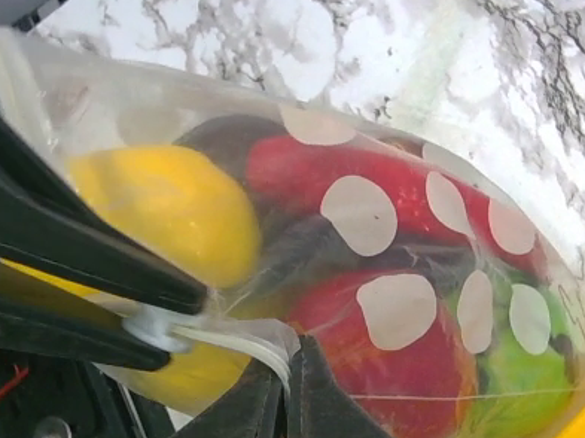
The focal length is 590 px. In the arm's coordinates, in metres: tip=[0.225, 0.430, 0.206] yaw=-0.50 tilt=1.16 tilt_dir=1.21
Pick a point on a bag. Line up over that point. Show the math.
Bag: pixel (329, 224)
Spot straight below the gripper: (294, 350)
Offset right in the picture ≈ 0.003 m
Offset up in the picture ≈ 0.042 m
Picture right, in the arm's axes = (cos(yaw), sin(yaw)) = (cos(-0.50), sin(-0.50)) = (0.878, -0.479)
Picture up, in the arm's axes = (-sin(yaw), cos(yaw)) = (0.479, 0.878)
Move = offset right * picture right + offset up * picture up = 0.003 * (0.878, -0.479) + 0.042 * (0.479, 0.878) = (0.023, 0.035) m
Goal = tip + move = (0.225, 0.430) + (0.023, 0.035) = (0.248, 0.465) m
Length of the move = sqrt(0.023^2 + 0.035^2) = 0.042 m
Already lined up (within 0.02 m)? 0.042 >= 0.02, so no
